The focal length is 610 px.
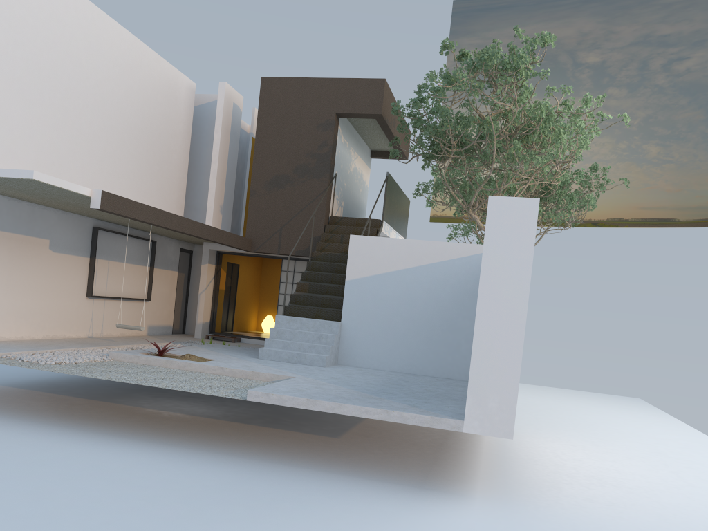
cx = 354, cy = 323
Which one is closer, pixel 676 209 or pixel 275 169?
pixel 275 169

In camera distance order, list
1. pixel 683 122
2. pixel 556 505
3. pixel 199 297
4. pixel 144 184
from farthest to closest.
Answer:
pixel 683 122
pixel 199 297
pixel 144 184
pixel 556 505

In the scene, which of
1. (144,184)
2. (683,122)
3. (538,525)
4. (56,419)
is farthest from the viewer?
(683,122)

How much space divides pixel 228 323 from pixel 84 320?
14.6ft

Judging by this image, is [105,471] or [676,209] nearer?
[105,471]

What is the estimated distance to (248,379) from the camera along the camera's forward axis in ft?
27.1

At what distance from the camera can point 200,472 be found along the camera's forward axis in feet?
19.6

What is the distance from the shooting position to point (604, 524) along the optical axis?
223 inches

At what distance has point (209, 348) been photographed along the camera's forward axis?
36.0ft

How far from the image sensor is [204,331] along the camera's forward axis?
14.0 metres

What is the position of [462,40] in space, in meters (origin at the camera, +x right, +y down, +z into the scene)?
(4.30, -11.24, 24.26)

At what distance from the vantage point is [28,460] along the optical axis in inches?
229

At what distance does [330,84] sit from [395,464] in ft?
28.9

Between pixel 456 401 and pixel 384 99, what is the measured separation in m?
7.62

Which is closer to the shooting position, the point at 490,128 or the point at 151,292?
the point at 490,128

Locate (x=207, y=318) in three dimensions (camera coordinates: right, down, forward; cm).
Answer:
(-337, -11, 1406)

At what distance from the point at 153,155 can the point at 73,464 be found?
8.57 m

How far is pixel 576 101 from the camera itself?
22.3m

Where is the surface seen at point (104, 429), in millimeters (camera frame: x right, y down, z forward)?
(-3005, 1272, 7338)

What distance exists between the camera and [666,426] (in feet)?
40.8

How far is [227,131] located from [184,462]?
977 centimetres

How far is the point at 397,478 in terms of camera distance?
6495 millimetres

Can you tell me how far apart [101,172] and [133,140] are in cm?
122
